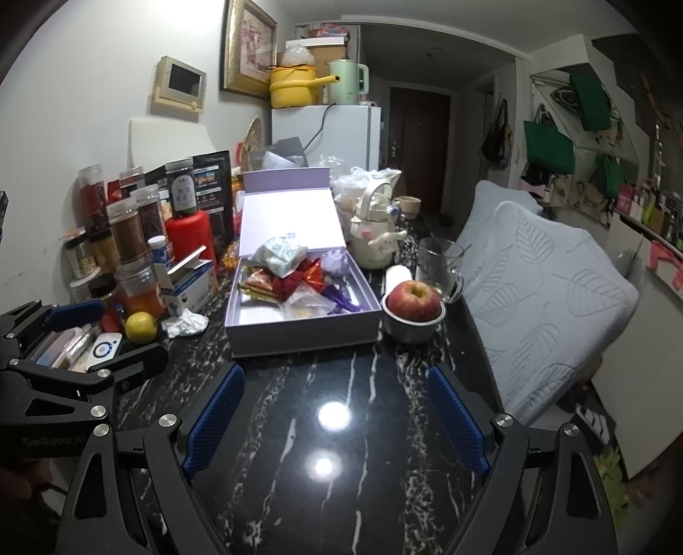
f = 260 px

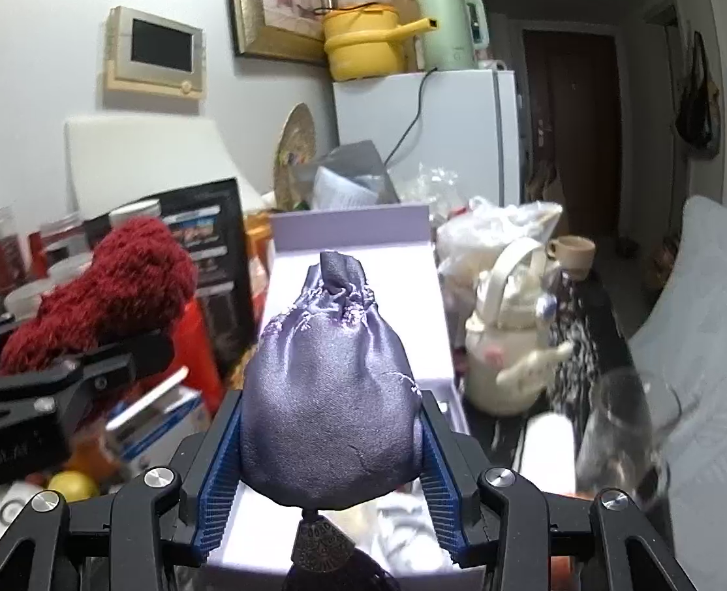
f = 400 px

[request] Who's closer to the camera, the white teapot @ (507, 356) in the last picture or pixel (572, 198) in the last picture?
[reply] the white teapot @ (507, 356) in the last picture
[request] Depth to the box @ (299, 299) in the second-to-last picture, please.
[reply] 409 mm
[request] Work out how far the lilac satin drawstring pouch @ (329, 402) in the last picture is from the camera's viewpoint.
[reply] 96 mm
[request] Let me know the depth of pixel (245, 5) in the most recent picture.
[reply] 691 mm
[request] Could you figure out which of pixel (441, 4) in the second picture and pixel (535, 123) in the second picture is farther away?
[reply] pixel (535, 123) in the second picture
